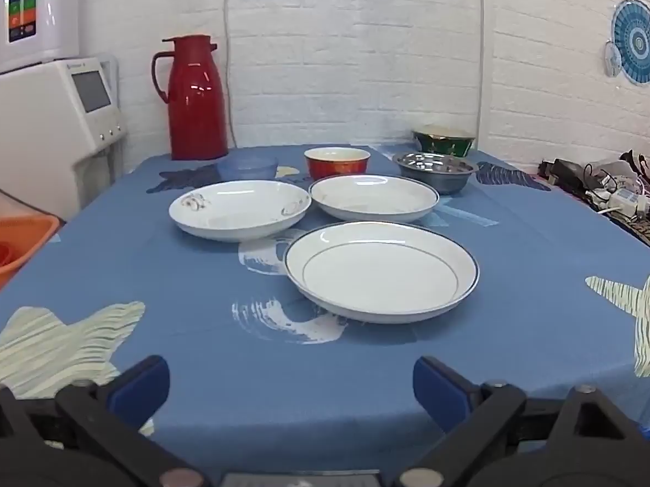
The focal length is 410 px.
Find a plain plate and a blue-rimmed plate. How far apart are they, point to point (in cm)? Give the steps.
Plain plate: pixel (375, 198), depth: about 59.7 cm
Blue-rimmed plate: pixel (382, 272), depth: about 39.6 cm
Difference across the image: about 10.7 cm
Depth difference = 59.7 - 39.6 = 20.1 cm
Total distance = sqrt(difference across the image^2 + depth difference^2) = sqrt(10.7^2 + 20.1^2) = 22.8 cm
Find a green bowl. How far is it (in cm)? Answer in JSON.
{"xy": [443, 141], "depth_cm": 90.1}
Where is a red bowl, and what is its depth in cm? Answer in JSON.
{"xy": [336, 163], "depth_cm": 61.5}
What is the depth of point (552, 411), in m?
0.085
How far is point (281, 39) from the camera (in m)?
0.913
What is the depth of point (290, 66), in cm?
94.5
